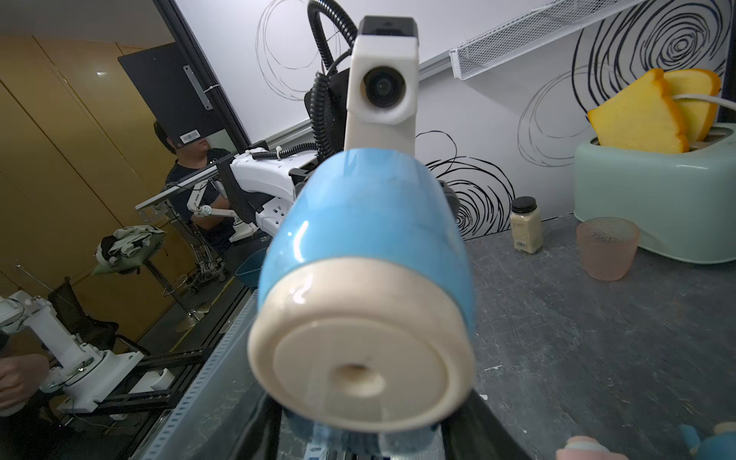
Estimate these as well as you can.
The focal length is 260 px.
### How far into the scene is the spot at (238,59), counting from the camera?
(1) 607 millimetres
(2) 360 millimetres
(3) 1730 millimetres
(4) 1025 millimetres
1

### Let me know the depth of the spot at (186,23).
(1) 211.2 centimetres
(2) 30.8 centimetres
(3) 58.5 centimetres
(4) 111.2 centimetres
3

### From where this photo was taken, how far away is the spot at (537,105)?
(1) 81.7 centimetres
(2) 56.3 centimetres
2

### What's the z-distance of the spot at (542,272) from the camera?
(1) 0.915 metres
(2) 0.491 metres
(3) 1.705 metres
2

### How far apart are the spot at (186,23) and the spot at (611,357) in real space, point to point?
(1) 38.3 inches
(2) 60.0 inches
1

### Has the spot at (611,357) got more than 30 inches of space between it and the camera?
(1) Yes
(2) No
2

